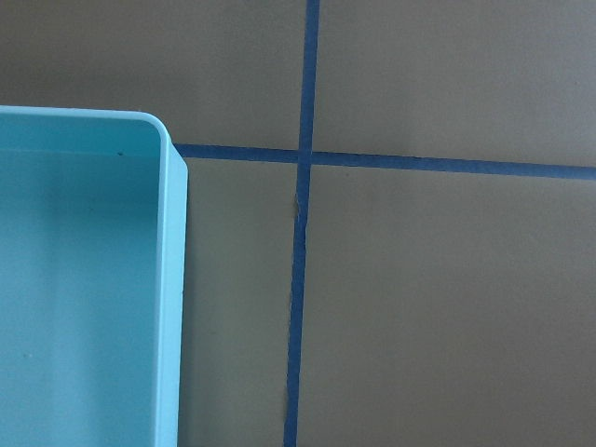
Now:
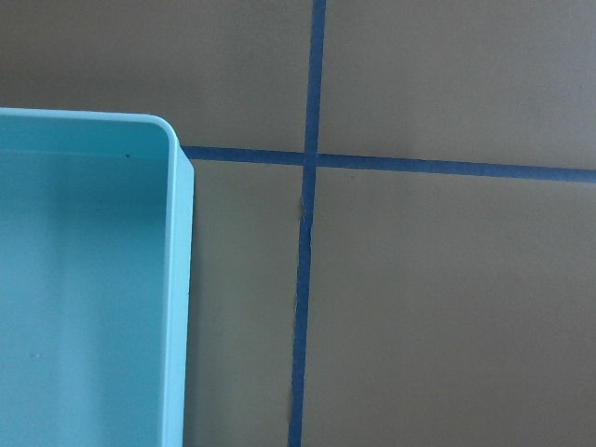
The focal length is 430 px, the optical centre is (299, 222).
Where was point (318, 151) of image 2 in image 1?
[313, 149]
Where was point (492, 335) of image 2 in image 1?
[487, 333]
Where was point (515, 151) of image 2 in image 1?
[510, 148]
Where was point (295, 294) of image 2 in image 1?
[290, 293]
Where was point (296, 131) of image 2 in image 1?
[290, 129]
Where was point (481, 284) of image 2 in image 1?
[477, 282]
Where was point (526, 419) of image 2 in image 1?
[522, 417]
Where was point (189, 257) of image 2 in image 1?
[183, 256]
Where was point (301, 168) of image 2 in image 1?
[295, 165]
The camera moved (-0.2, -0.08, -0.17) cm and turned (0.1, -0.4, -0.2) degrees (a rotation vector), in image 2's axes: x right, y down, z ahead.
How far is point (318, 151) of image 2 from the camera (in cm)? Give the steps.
In image 1: (313, 149)
Lens distortion: small
Corrected for the turn = (313, 149) rotated by (-0.1, 0.4, 0.2) degrees = (316, 150)
Shift in x = 316 - 318 = -2 px, too small to triangulate
Estimated depth ~ 33.9 cm
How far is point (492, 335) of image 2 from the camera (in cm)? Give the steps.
In image 1: (487, 333)
Lens distortion: small
Corrected for the turn = (487, 333) rotated by (-0.1, 0.4, 0.2) degrees = (490, 335)
Shift in x = 490 - 492 = -2 px, too small to triangulate
Estimated depth ~ 34.7 cm
